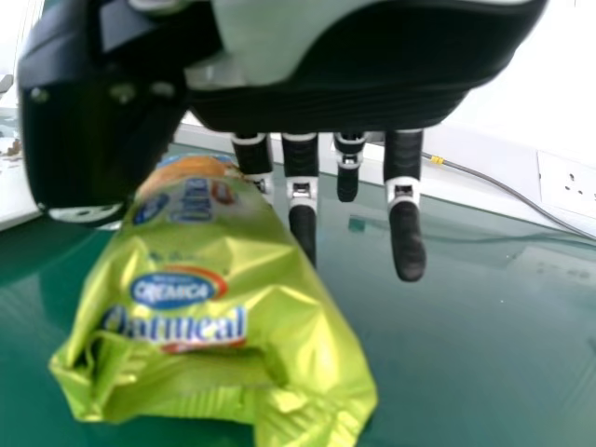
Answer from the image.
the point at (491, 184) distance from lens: 44 cm
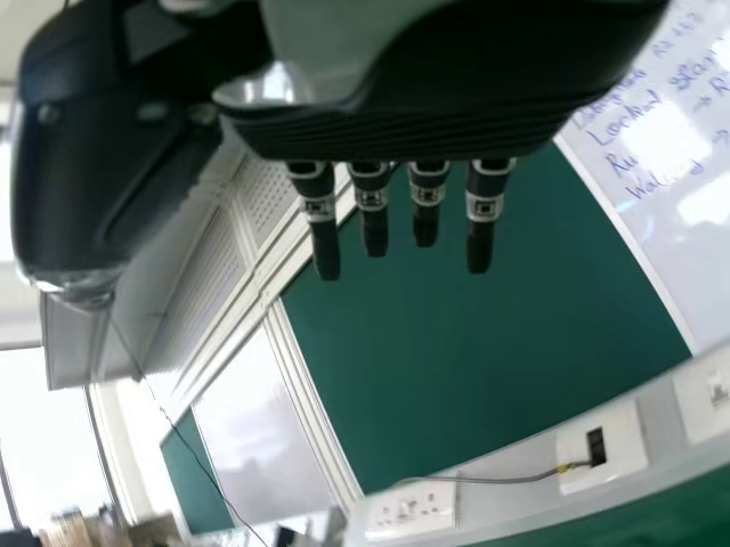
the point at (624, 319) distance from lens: 48 cm
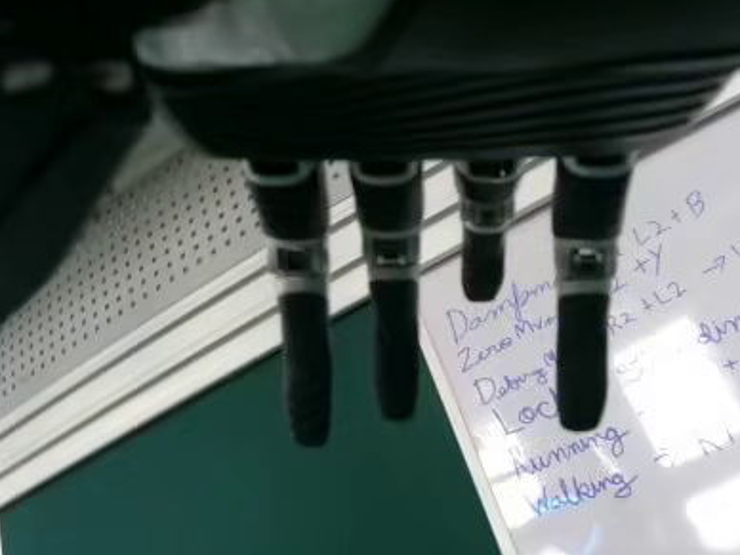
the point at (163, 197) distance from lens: 102 cm
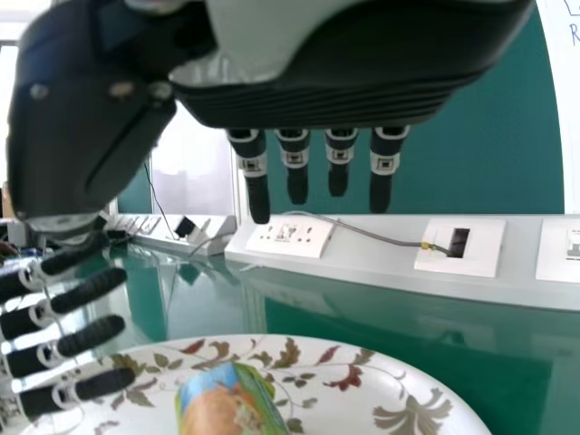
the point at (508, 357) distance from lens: 24 cm
